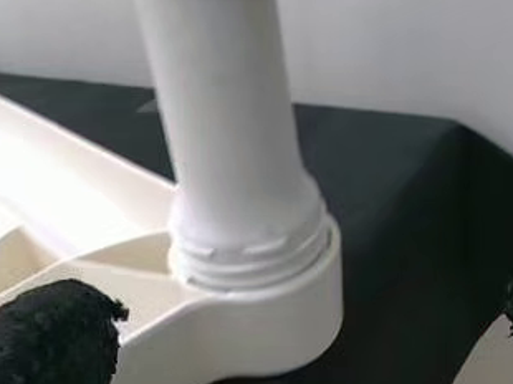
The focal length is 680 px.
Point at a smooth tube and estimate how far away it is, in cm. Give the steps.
Pixel: (249, 225)
Opposite edges: (159, 99), (287, 79)
Apparent size = sqrt((287 - 159)**2 + (99 - 79)**2) = 130 px
Actual size ~ 3.8 cm
Depth = focal length * actual size / apparent size = 680 * 3.8 / 130 = 19.9 cm
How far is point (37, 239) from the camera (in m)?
0.288
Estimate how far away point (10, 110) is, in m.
0.396
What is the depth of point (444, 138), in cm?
35.6
